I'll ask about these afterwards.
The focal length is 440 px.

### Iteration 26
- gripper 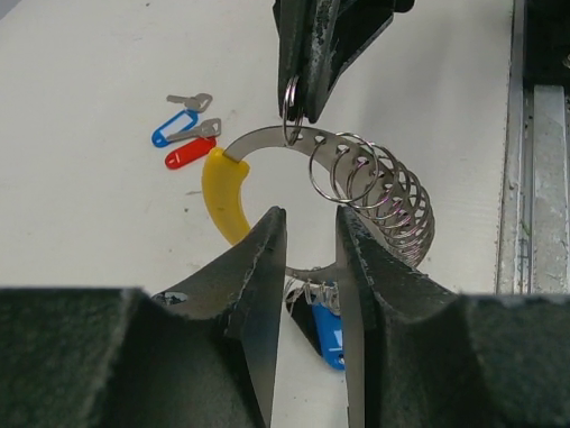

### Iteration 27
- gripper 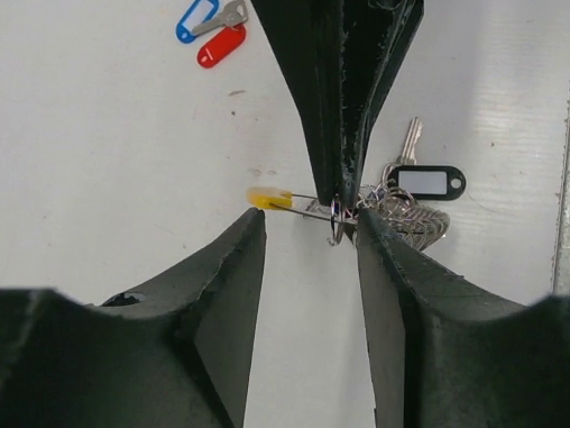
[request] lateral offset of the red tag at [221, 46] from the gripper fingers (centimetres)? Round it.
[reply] 8 cm left
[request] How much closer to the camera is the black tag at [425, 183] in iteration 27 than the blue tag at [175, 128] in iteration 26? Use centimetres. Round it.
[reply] 13 cm
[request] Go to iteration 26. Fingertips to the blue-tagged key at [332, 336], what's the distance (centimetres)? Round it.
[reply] 13 cm
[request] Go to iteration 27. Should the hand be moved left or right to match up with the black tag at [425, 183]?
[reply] right
